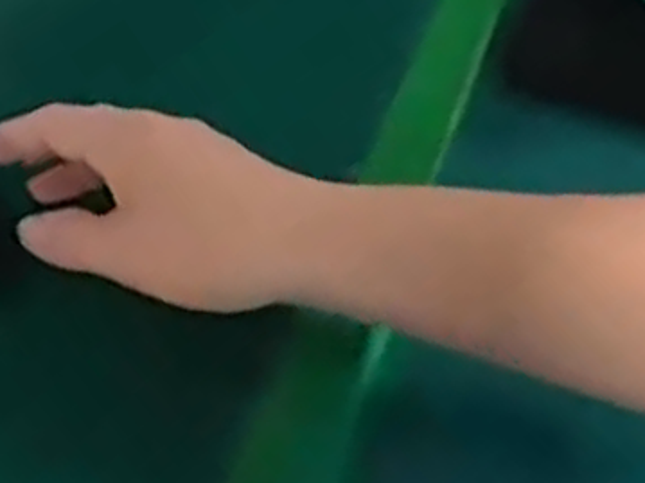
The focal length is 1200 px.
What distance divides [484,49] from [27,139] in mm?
199

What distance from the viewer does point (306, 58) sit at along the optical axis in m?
0.723

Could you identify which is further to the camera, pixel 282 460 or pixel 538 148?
pixel 538 148

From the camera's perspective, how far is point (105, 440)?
0.486 metres

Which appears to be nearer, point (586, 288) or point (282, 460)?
point (586, 288)

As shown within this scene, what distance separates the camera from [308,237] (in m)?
0.410

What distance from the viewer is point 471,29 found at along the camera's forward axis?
0.525m

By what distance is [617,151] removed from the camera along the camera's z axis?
1.715 feet

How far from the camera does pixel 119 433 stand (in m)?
0.486

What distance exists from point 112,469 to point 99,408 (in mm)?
25

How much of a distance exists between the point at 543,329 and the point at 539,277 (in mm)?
18

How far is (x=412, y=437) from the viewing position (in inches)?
18.30

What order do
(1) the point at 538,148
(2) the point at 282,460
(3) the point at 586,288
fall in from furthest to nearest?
(1) the point at 538,148
(2) the point at 282,460
(3) the point at 586,288

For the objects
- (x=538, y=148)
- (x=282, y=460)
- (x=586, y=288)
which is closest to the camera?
(x=586, y=288)

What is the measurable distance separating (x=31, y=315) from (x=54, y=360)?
0.068 ft

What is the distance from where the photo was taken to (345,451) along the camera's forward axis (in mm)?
465

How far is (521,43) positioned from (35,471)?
0.274 metres

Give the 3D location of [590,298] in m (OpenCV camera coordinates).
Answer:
(0.087, 0.018, 0.385)

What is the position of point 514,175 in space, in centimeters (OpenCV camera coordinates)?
(8.3, -2.9, 51.1)

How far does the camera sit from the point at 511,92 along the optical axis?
20.63 inches

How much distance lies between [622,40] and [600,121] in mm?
37

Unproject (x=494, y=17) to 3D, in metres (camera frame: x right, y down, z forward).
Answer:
(0.077, -0.100, 0.527)
